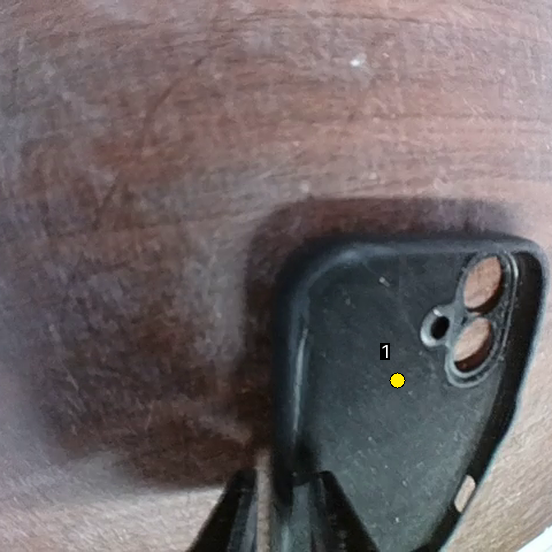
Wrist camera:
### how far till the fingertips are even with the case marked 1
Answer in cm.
Approximately 1.3 centimeters

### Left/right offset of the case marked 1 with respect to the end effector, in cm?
2.8 centimeters right

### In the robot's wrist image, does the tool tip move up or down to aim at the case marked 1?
Up

